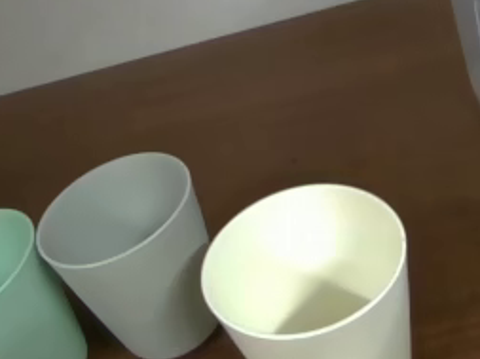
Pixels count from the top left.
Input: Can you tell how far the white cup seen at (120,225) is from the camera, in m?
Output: That's 0.332 m.
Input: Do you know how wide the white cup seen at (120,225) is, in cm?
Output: Approximately 6.8 cm.
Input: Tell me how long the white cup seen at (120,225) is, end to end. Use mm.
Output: Roughly 101 mm at its longest.
